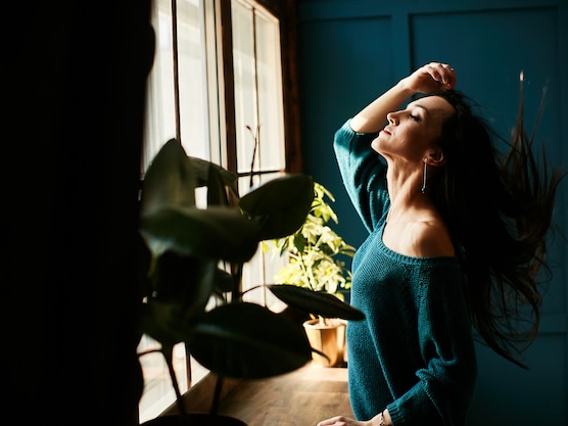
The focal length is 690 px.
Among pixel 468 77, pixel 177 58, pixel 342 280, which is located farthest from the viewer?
pixel 468 77

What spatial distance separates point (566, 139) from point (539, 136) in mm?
133

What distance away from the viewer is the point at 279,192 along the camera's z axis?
836mm

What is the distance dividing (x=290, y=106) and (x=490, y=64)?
108 cm

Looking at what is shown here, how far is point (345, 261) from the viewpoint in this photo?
3802 mm

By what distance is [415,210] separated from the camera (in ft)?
5.63

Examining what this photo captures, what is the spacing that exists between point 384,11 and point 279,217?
10.0ft

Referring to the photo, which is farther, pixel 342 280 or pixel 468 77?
pixel 468 77

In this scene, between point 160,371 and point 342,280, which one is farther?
point 342,280

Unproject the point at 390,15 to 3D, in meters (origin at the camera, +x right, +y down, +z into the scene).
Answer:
(0.57, -1.05, 3.67)

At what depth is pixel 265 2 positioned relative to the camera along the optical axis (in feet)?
10.2

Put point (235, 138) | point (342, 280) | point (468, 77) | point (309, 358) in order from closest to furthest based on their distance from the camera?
point (309, 358) < point (235, 138) < point (342, 280) < point (468, 77)

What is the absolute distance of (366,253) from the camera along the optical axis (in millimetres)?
1764

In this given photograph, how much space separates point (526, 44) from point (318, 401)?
2.33 metres

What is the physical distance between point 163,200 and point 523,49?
130 inches

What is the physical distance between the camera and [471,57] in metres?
3.65

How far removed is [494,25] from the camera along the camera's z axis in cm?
363

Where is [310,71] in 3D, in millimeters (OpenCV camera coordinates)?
(142, -775, 3786)

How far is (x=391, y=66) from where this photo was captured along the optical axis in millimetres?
3710

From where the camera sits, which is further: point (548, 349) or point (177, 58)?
point (548, 349)

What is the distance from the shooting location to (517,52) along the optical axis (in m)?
3.63

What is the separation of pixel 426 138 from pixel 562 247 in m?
2.30

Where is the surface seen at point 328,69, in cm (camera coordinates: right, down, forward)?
(24, -78, 377)
